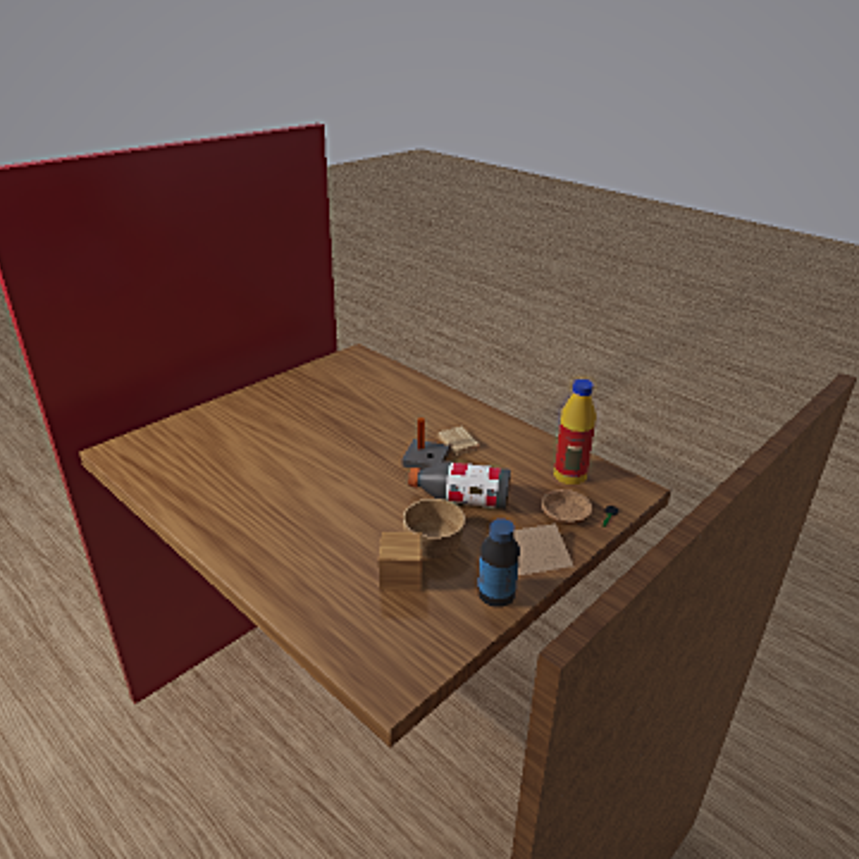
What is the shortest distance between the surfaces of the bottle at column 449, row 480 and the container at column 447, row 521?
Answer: approximately 1.2 in
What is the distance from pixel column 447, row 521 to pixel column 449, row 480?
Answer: approximately 2.4 in
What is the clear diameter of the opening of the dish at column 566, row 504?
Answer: approximately 2.6 in
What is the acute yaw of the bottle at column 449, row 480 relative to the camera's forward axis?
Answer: approximately 79 deg
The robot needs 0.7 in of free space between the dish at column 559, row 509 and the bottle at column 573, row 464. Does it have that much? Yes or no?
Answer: yes
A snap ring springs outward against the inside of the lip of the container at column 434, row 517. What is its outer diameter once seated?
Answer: approximately 3.2 in
